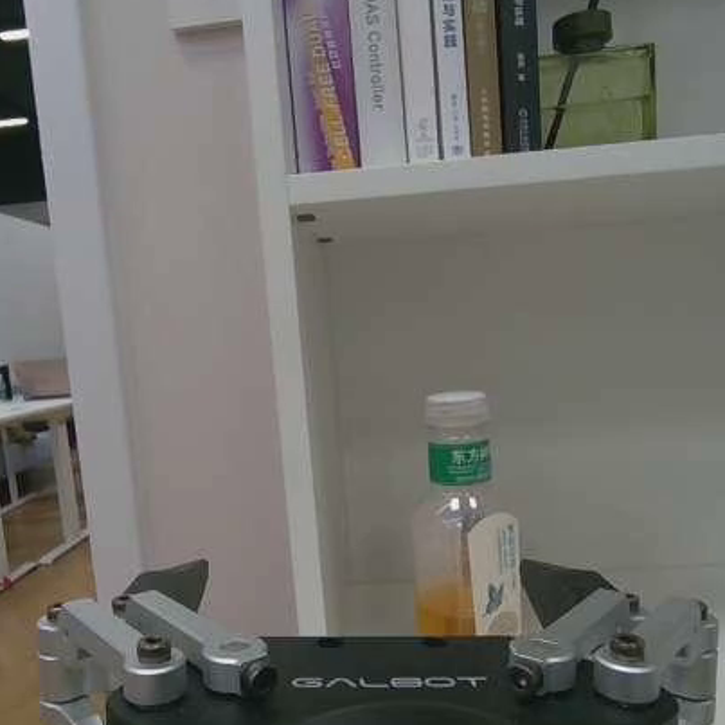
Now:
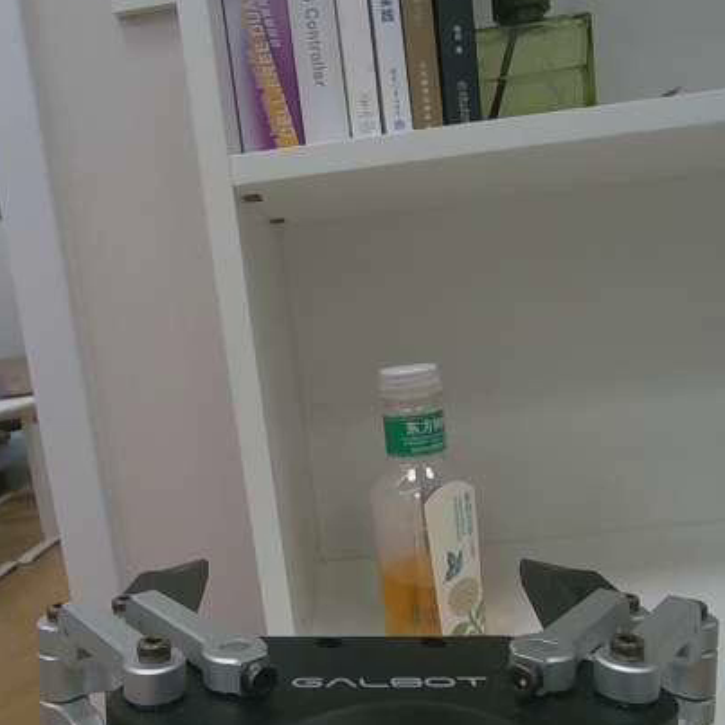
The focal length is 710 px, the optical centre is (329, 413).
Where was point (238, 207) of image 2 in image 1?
[293, 227]
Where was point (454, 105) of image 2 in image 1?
[513, 132]
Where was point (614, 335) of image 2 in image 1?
[660, 368]
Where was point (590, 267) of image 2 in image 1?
[639, 298]
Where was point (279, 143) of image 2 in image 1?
[335, 164]
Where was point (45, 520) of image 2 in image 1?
[66, 522]
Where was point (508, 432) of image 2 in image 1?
[547, 462]
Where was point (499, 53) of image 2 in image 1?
[558, 81]
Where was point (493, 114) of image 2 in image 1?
[550, 142]
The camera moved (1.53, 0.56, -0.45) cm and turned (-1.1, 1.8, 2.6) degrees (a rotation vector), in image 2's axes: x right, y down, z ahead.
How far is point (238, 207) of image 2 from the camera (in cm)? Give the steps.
In image 1: (293, 227)
Lens distortion: small
Without the rotation = (293, 227) rotated by (1.1, -1.8, -2.6) degrees = (262, 214)
Disparity in x = 262 - 238 = 24 px
Pixels from centre = 262 - 329 = -67 px
Depth = (focal length · move right - pixels from centre · move ahead) / disparity = (710 · 1.53 - (-67) · (-0.45)) / 24 = (1086.3 - 30.15) / 24 = 1056.15 / 24 = 44.0 cm
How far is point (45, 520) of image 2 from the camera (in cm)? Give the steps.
In image 1: (66, 522)
Lens distortion: small
Without the rotation = (66, 522) rotated by (1.1, -1.8, -2.6) degrees = (46, 522)
Disparity in y = 522 - 520 = 2 px, too small to triangulate
Depth by eye ≈ 350.6 cm
